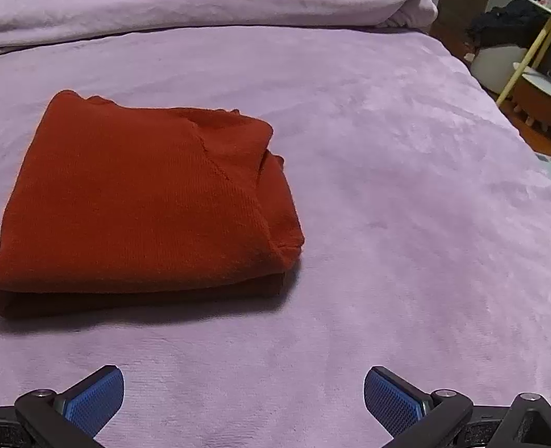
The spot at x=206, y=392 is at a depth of 0.212 meters.
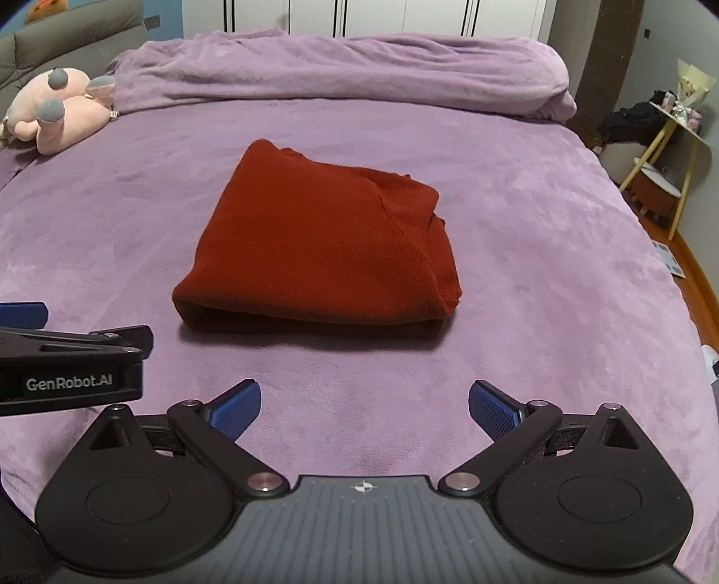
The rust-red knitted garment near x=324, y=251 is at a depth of 0.262 meters.
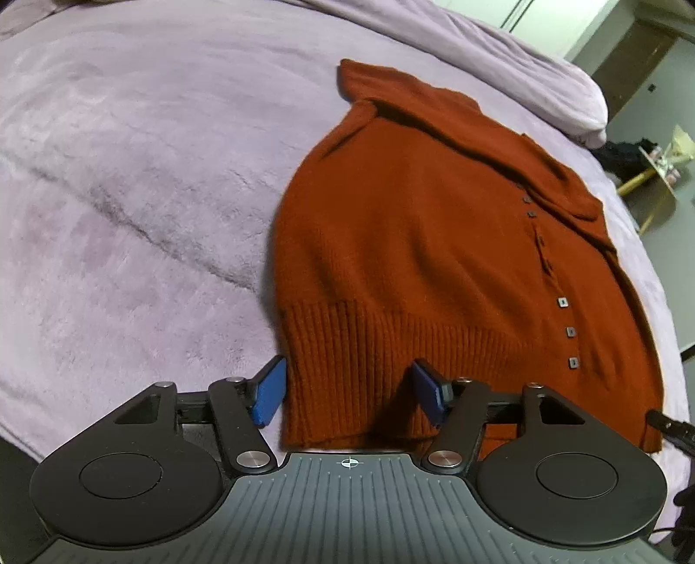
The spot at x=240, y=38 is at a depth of 0.333 meters.
